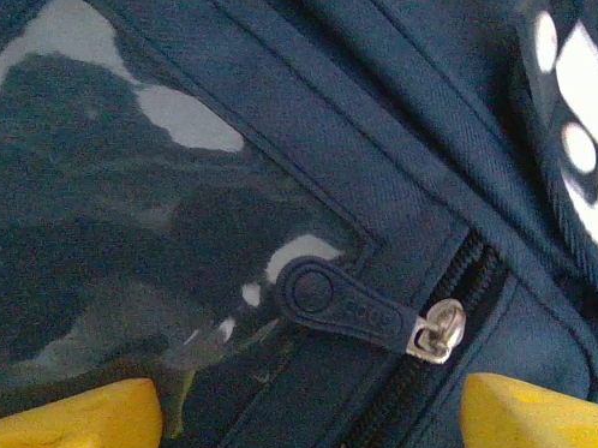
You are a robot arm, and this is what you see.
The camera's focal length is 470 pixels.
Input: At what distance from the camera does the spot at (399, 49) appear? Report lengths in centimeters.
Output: approximately 11.6 centimeters
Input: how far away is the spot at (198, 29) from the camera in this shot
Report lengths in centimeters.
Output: approximately 10.1 centimeters
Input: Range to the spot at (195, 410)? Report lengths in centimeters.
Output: approximately 9.6 centimeters
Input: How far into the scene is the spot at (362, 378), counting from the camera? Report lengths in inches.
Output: approximately 4.2 inches
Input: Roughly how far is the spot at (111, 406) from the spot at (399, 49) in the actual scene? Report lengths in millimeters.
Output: approximately 101 millimeters
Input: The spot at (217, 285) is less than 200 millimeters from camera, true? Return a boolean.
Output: true
